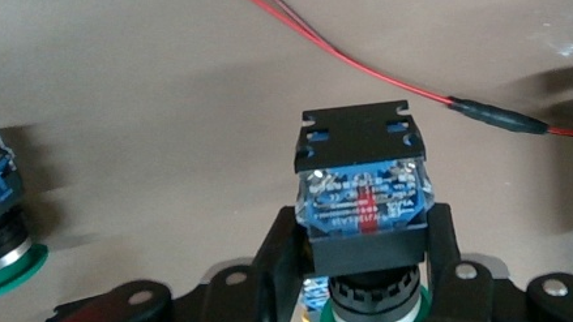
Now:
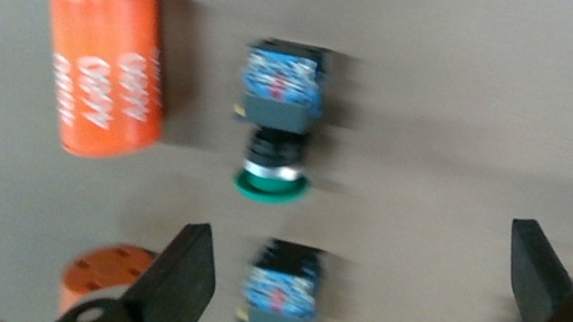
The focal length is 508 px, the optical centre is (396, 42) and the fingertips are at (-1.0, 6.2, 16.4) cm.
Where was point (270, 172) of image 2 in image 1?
out of view
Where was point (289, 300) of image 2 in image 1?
out of view
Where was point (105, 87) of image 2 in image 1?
out of view
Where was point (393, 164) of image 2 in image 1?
[123, 197]
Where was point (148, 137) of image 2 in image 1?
out of view
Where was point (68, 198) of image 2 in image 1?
out of view
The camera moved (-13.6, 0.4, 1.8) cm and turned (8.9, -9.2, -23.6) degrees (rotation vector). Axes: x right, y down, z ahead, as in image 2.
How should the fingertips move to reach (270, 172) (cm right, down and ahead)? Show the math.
In image 1: out of view, so can't triangulate
Estimated depth ≈ 25.2 cm
Right of the camera = (x − centre x) × depth ÷ focal length = (270 − 396) × 25.2 ÷ 508 = -6.3 cm
Down from the camera = (y − centre y) × depth ÷ focal length = (172 − 42) × 25.2 ÷ 508 = 6.4 cm
From the fingertips = (right, down, depth) − fingertips = (-6.3, 6.4, 25.2) − (-1.0, 6.2, 16.4) = (-5.3, 0.2, 8.8) cm
Would closing now pinch that exact spot? no
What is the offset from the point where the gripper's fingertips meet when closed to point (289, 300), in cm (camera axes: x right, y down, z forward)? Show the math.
In image 1: out of view, so can't triangulate
Estimated depth ≈ 26.7 cm
Right of the camera ≈ -5.7 cm
Down from the camera ≈ 13.7 cm
From the fingertips = (right, down, depth) − fingertips = (-5.7, 13.7, 26.7) − (-1.0, 6.2, 16.4) = (-4.7, 7.5, 10.3) cm
Would closing now pinch that exact spot? no
